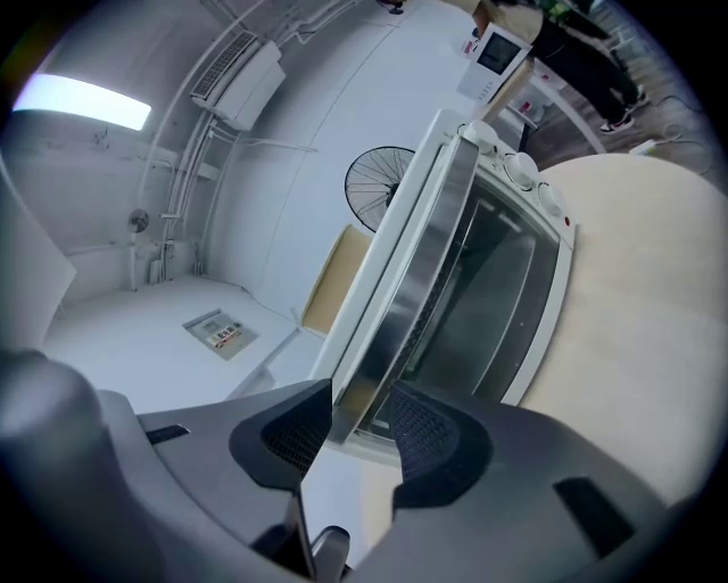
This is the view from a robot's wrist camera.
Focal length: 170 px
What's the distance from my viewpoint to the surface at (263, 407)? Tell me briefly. 6 centimetres, roughly.
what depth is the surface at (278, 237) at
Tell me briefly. Roughly 162 centimetres.
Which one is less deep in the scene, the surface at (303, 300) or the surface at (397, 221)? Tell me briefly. Going with the surface at (397, 221).
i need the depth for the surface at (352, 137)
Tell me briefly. About 131 centimetres.
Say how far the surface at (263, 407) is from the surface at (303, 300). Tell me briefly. About 178 centimetres, straight-line.
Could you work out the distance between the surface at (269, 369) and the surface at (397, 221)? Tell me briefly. 144 centimetres or so.
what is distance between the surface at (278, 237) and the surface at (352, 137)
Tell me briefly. They're about 125 centimetres apart.
